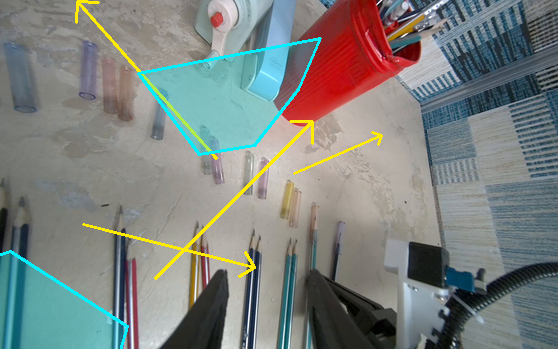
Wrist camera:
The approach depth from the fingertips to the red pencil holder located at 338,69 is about 17.1 centimetres.
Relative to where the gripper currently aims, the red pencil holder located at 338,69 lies 7.4 centimetres to the right and 8.3 centimetres up.
